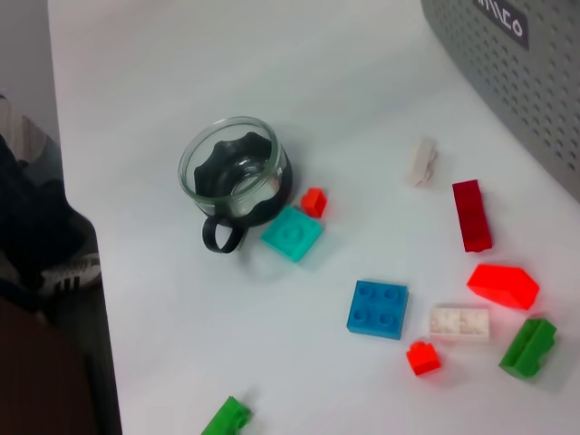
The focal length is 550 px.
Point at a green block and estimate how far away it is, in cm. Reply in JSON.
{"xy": [526, 352], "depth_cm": 28.3}
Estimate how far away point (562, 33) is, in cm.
24.4
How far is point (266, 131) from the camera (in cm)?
38.7
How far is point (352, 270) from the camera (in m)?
0.358
